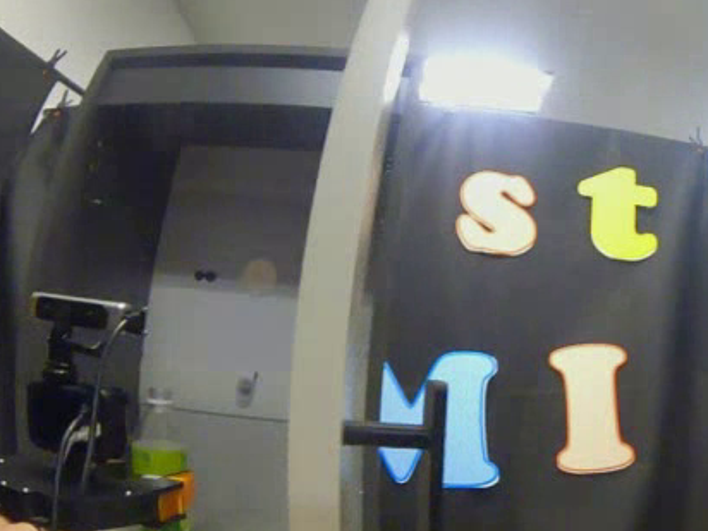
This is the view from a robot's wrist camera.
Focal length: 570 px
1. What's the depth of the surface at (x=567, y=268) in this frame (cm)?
It's about 105.4 centimeters away.
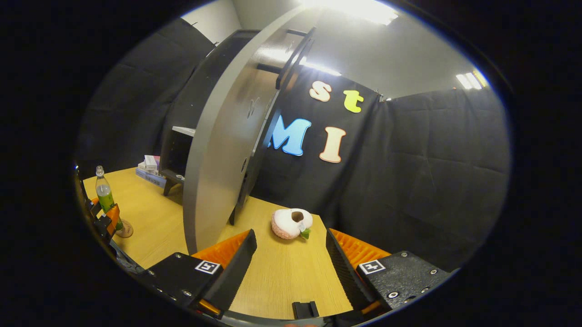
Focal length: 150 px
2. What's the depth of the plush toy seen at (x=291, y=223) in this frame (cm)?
It's about 49.9 centimeters away.
